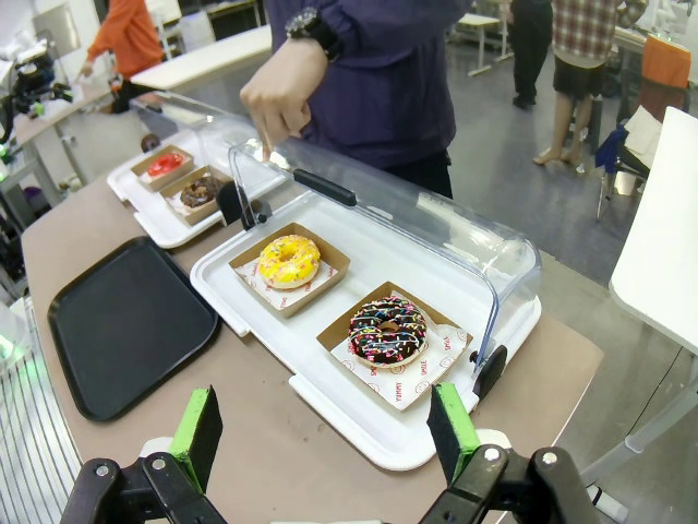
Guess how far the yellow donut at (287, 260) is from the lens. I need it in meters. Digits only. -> 0.576
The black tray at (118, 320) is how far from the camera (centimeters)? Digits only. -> 56.4
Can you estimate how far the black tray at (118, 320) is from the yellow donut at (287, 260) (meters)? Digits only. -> 0.302
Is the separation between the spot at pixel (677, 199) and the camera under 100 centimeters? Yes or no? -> yes
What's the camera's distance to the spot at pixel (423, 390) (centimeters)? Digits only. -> 42.3
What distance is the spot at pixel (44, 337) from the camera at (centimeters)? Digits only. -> 54.9
